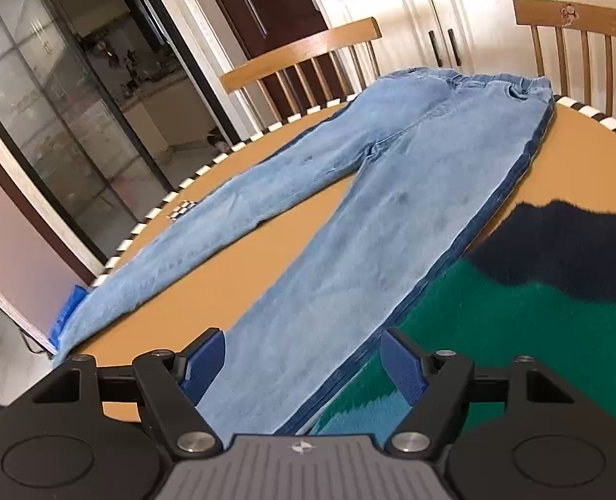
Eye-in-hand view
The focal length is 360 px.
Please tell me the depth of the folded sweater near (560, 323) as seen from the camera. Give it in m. 0.188 metres or so.
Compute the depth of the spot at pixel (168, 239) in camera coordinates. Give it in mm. I'd estimate 543 millimetres.
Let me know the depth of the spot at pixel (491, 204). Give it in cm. That's 32.6 centimetres.
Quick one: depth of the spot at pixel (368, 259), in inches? The camera is 13.7 inches from the spot at pixel (368, 259).
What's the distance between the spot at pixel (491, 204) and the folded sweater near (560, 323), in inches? It comes to 6.6 inches.
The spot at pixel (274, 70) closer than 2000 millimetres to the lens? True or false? True
